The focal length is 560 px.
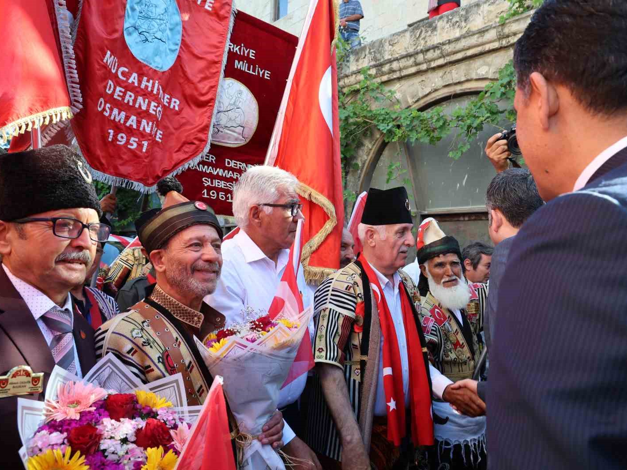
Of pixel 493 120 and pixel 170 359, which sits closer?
pixel 170 359

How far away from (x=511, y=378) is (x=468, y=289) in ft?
11.7

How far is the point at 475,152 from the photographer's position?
729cm

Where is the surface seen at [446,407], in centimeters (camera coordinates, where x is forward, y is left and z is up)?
(358, -86, -111)

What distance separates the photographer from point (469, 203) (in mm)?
7366

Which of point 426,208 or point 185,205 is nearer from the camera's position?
point 185,205

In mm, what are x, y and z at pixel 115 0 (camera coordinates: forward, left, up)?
(3781, 1328, 1577)

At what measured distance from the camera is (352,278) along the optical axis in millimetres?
3338

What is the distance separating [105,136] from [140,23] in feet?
2.81

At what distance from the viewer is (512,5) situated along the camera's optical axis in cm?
622

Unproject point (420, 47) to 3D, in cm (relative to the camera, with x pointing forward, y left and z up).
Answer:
(736, -142, 249)

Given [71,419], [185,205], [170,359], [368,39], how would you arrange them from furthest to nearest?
[368,39] > [185,205] > [170,359] > [71,419]

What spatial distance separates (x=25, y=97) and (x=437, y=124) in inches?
207

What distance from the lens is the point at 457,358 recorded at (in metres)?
3.80

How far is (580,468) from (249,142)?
4.39 metres

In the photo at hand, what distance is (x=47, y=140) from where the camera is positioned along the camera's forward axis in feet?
11.6

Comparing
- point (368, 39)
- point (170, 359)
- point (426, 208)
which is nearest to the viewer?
point (170, 359)

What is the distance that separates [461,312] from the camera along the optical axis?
4.16 m

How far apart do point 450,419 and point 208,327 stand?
181 cm

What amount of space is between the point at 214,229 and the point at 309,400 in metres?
1.26

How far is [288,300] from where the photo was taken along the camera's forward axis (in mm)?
2833

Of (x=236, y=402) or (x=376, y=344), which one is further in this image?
(x=376, y=344)

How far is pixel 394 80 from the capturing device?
7877 millimetres
